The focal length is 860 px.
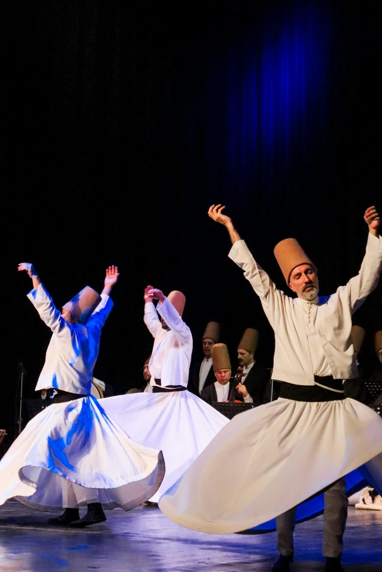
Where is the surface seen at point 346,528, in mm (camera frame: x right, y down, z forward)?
(1034, 1612, 5757)

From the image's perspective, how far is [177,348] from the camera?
7.40 metres

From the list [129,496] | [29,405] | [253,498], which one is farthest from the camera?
[29,405]

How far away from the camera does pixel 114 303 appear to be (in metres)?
11.2

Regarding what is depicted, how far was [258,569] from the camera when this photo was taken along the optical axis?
4004 mm

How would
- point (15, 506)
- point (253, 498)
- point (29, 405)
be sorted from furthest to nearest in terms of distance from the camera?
point (29, 405) → point (15, 506) → point (253, 498)

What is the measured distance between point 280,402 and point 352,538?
60.1 inches

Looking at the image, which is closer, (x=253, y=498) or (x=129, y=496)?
(x=253, y=498)

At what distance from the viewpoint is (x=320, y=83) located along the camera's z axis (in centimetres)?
986

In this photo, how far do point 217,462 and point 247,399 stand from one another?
494cm

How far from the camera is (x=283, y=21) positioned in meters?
10.2

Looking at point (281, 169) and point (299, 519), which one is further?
point (281, 169)

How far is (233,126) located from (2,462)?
20.0 feet

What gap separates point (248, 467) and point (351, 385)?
13.5ft

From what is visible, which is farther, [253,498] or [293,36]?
[293,36]

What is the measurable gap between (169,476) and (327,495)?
2.96 meters

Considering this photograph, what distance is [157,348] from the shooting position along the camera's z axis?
7565 millimetres

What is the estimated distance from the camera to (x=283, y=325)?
13.9 feet

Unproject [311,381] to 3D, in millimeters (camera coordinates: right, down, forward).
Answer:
(571, 451, 4070)

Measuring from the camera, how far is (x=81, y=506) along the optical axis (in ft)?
19.2

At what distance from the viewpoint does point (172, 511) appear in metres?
4.14

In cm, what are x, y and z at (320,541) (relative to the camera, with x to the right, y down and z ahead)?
(75, 148, 502)

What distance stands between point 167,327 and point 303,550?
323cm
